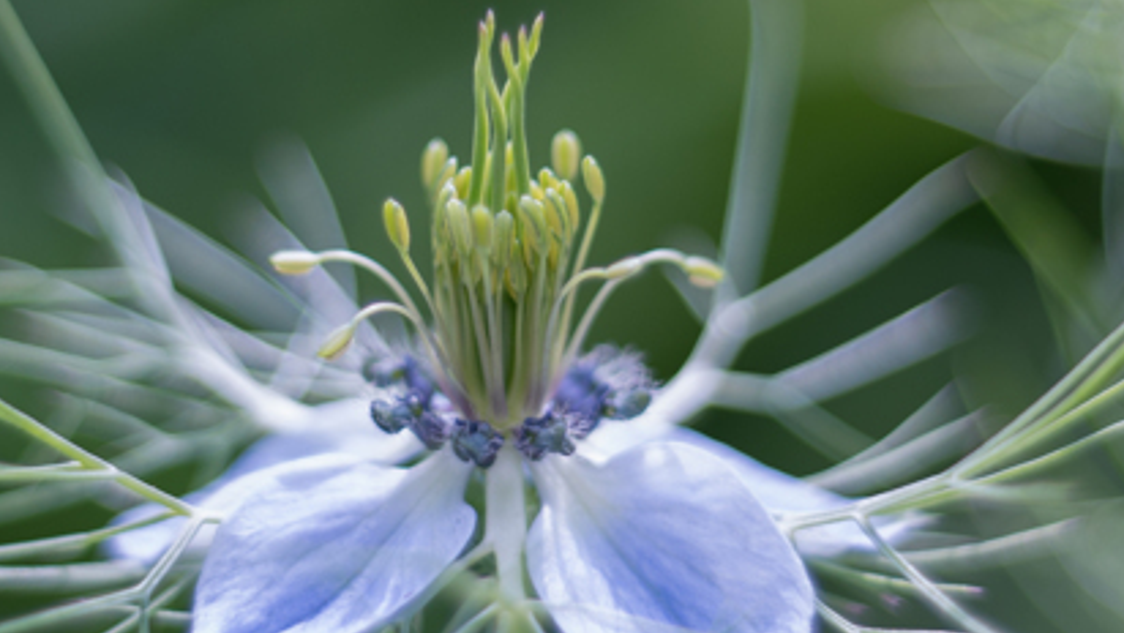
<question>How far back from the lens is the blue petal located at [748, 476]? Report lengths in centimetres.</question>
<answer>16.6 centimetres.</answer>
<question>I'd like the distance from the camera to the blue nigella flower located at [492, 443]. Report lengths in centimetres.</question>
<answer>16.7 centimetres.</answer>
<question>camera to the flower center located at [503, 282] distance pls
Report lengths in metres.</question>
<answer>0.173 metres.</answer>
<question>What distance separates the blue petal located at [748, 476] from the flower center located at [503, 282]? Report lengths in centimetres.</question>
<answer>1.8 centimetres.</answer>
